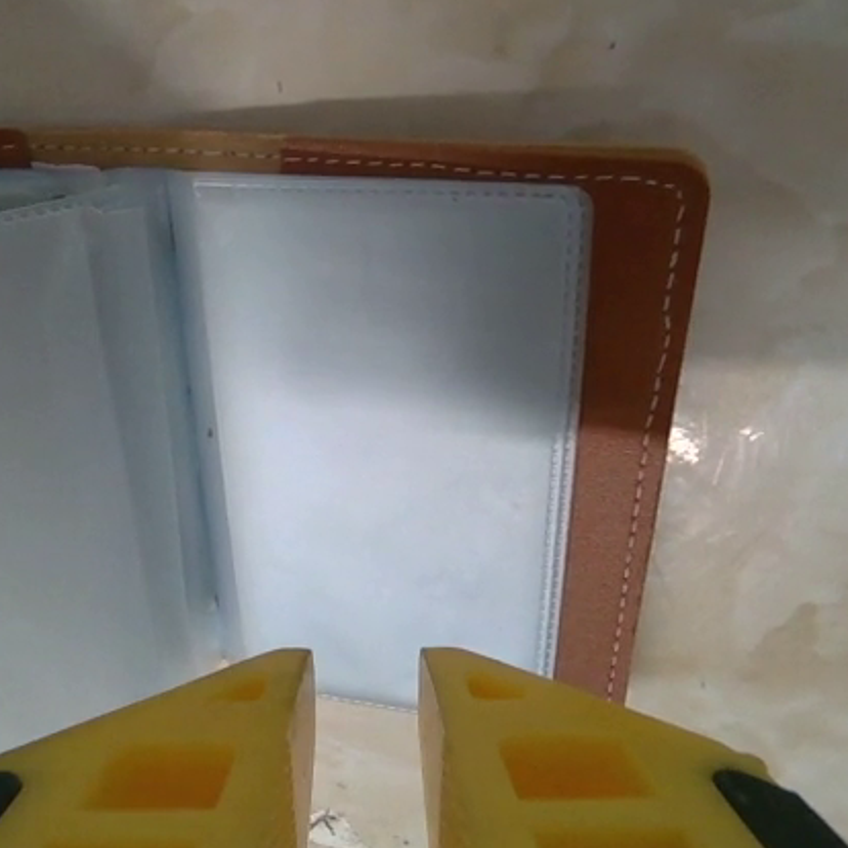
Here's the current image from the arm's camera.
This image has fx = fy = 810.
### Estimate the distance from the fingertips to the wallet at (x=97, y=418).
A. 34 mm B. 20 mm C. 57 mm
C.

